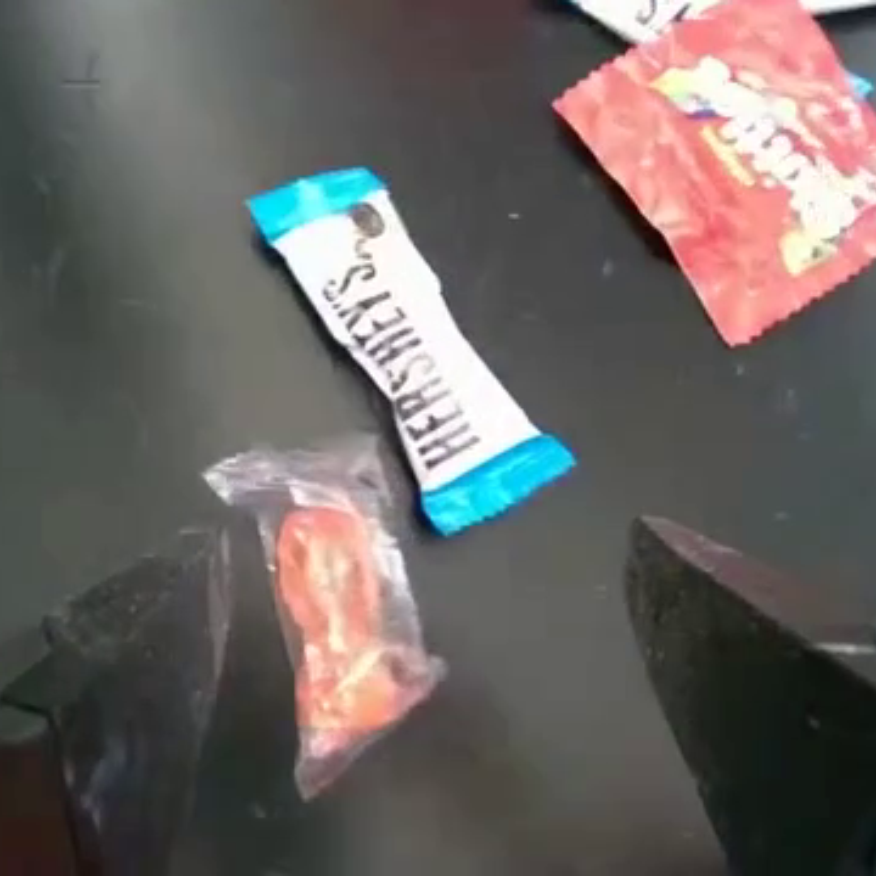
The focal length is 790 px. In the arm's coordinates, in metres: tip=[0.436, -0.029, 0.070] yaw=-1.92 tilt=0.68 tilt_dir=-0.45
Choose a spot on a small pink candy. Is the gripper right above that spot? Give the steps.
Small pink candy: at (341, 607)
Going straight down, the gripper lands at: (373, 613)
Offset right in the image: about -0.007 m
Offset up in the image: about 0.002 m
Image right, in the arm's axes = (cos(yaw), sin(yaw)) = (cos(-1.92), sin(-1.92)) = (-0.342, -0.940)
Image up, in the arm's axes = (-sin(yaw), cos(yaw)) = (0.940, -0.342)
Move = offset right * image right + offset up * image up = -0.007 * (-0.342, -0.940) + 0.002 * (0.940, -0.342) = (0.004, 0.006) m
Target = tip + move = (0.436, -0.029) + (0.004, 0.006) = (0.440, -0.023) m
Length of the move = sqrt(0.004^2 + 0.006^2) = 0.007 m
Lined up (within 0.02 m)? 0.007 < 0.02, so yes
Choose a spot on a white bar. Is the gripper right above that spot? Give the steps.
White bar: at (412, 354)
Going straight down, the gripper lands at: (373, 613)
Offset right in the image: about 0.009 m
Offset up in the image: about 0.058 m
Image right, in the arm's axes = (cos(yaw), sin(yaw)) = (cos(-1.92), sin(-1.92)) = (-0.342, -0.940)
Image up, in the arm's axes = (-sin(yaw), cos(yaw)) = (0.940, -0.342)
Move = offset right * image right + offset up * image up = 0.009 * (-0.342, -0.940) + 0.058 * (0.940, -0.342) = (0.051, -0.028) m
Target = tip + move = (0.436, -0.029) + (0.051, -0.028) = (0.487, -0.057) m
Length of the move = sqrt(0.051^2 + (-0.028)^2) = 0.058 m
Lined up (within 0.02 m)? 0.058 >= 0.02, so no
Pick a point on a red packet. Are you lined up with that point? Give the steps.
Red packet: at (762, 149)
Going straight down, the gripper lands at: (373, 613)
Offset right in the image: about 0.105 m
Offset up in the image: about 0.122 m
Image right, in the arm's axes = (cos(yaw), sin(yaw)) = (cos(-1.92), sin(-1.92)) = (-0.342, -0.940)
Image up, in the arm's axes = (-sin(yaw), cos(yaw)) = (0.940, -0.342)
Move = offset right * image right + offset up * image up = 0.105 * (-0.342, -0.940) + 0.122 * (0.940, -0.342) = (0.079, -0.140) m
Target = tip + move = (0.436, -0.029) + (0.079, -0.140) = (0.515, -0.169) m
Length of the move = sqrt(0.079^2 + (-0.140)^2) = 0.161 m
Lined up (within 0.02 m)? 0.161 >= 0.02, so no
